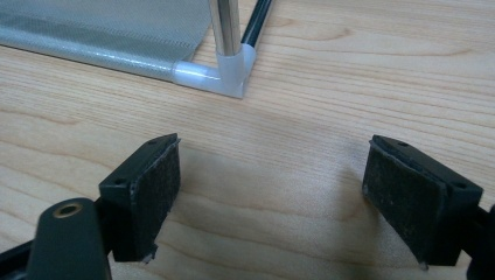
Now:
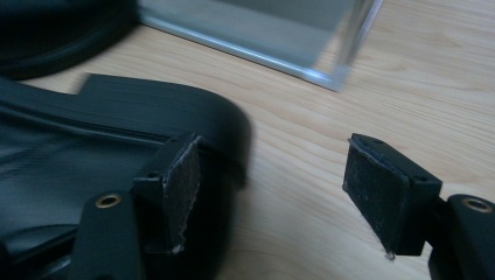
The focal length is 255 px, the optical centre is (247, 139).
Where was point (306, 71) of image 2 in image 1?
[179, 69]
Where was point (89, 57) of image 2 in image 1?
out of view
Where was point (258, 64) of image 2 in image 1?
[96, 67]
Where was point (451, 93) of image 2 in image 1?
[429, 66]
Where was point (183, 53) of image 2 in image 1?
out of view
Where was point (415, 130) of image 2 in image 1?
hidden
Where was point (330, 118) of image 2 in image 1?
[232, 158]
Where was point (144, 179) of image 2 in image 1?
on the gripper
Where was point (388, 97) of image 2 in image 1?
[331, 92]
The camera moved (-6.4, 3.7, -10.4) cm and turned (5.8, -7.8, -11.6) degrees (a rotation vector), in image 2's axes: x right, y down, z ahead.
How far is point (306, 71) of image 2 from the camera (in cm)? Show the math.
In image 1: (179, 69)
Lens distortion: small
With the camera's turn undone = (179, 69) rotated by (-5.8, 7.8, 11.6) degrees = (228, 89)
Shift in x = 228 - 306 = -78 px
Pixels from centre = 228 - 247 = -19 px
Depth = (focal length * move right - pixels from centre * move ahead) / shift = (255 * (-6.4) - (-19) * (-10.4)) / (-78) = (-1632 - 197.6) / (-78) = -1829.6 / (-78) = 23.5 cm
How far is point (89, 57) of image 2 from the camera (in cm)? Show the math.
In image 1: out of view, so can't triangulate
Depth by eye ~ 25.8 cm
